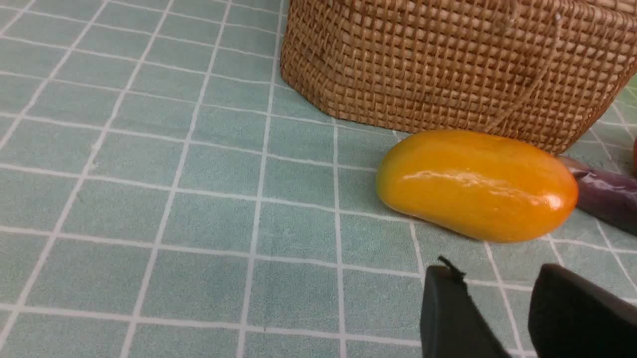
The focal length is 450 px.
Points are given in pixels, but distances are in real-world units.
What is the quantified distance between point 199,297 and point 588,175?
0.946 ft

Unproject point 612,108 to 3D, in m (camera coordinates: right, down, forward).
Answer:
(0.316, -0.083, 0.491)

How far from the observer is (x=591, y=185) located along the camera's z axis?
0.327 meters

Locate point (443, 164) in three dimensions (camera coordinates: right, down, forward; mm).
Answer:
(67, -11, 251)

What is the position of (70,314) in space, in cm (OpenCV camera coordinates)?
(-10.9, 5.6, 19.6)

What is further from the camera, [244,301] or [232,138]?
[232,138]

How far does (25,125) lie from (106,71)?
0.242 ft

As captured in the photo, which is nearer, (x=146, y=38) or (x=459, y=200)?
(x=459, y=200)

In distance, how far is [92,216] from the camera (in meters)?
0.234

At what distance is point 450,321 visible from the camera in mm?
90

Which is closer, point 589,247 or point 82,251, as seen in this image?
point 82,251

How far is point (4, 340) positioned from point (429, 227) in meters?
0.227

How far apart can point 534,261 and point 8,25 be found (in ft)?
1.332

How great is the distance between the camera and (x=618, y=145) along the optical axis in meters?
0.432

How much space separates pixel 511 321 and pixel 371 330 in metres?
0.084

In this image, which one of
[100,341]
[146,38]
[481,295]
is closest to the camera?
[100,341]

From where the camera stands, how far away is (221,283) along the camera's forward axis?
22.4 cm

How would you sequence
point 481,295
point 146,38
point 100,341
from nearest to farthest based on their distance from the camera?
point 100,341 → point 481,295 → point 146,38

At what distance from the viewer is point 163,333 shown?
0.654ft

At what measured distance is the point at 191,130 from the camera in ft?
0.979

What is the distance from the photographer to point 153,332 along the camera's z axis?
0.199m

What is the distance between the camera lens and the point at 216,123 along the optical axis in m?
0.309

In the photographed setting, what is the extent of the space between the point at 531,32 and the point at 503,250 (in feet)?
0.446
